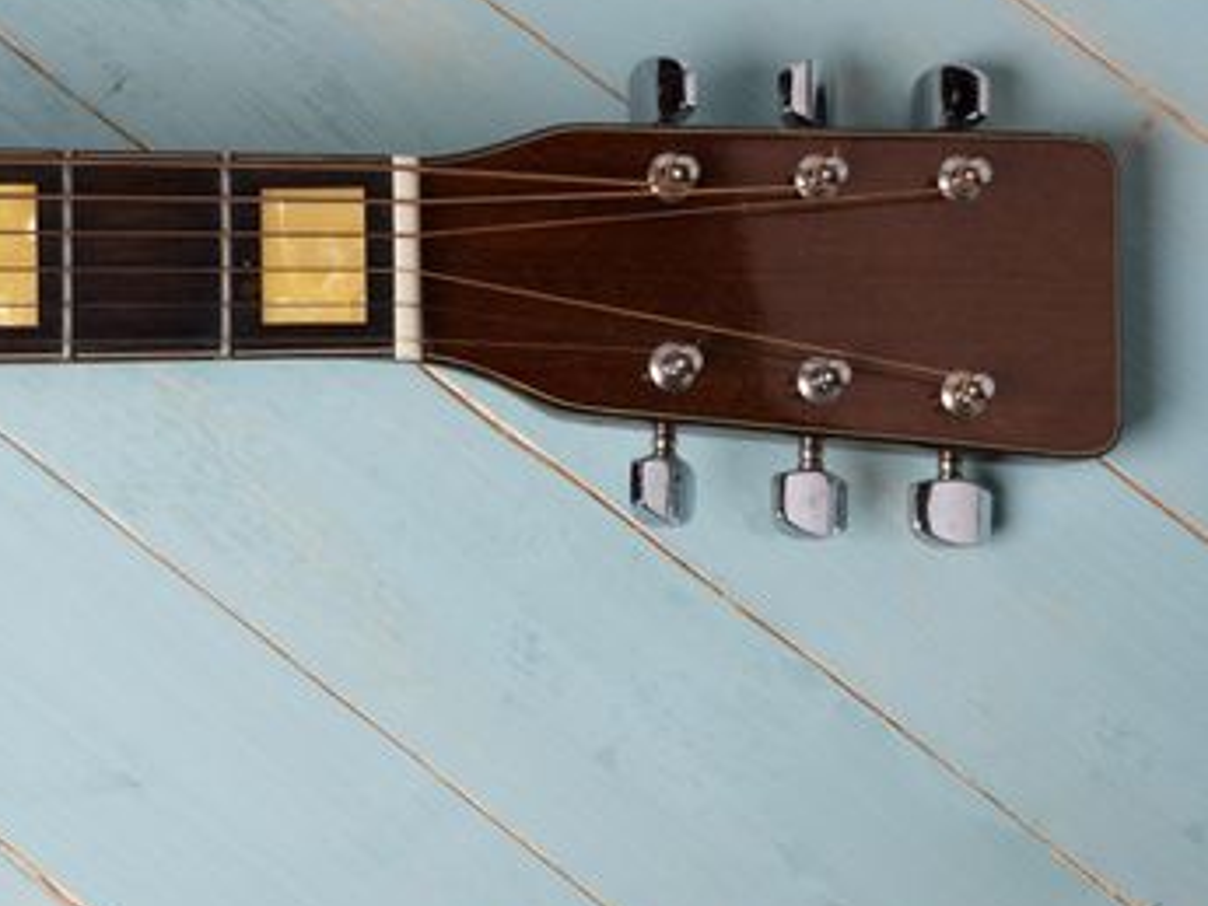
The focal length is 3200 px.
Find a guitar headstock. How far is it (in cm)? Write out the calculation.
Pixel: (789, 278)
Endpoints: (425, 250), (1111, 306)
Apparent size = √((1111 − 425)² + (306 − 250)²) = 688 px
Real size ≈ 14.9 cm
Distance = focal length × real size ÷ apparent size = 3200 × 14.9 ÷ 688 = 69.3 cm
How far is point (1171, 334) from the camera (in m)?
0.759
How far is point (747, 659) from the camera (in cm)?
75.7
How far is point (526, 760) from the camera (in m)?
0.754
